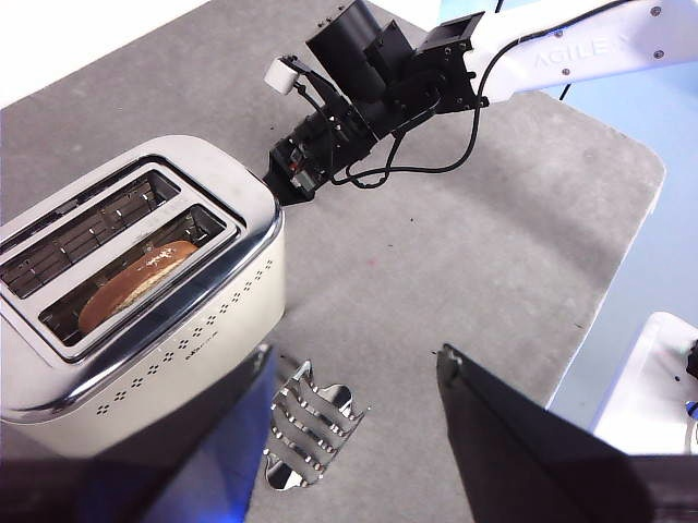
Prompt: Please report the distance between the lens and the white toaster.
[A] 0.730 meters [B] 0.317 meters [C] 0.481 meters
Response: B

